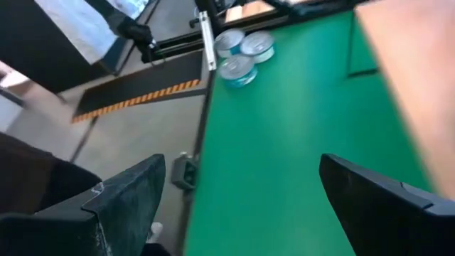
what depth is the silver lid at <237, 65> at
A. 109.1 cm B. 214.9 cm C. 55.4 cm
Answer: C.
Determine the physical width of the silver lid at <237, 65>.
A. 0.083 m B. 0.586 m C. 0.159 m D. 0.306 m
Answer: A.
